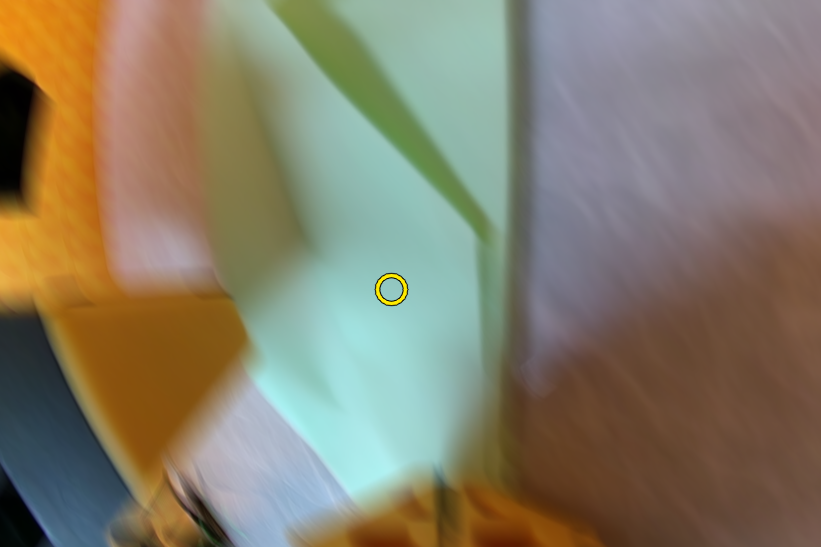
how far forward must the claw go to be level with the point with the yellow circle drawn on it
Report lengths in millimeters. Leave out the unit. 14
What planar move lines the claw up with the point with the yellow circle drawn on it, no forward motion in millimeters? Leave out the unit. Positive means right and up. [-11, 41]
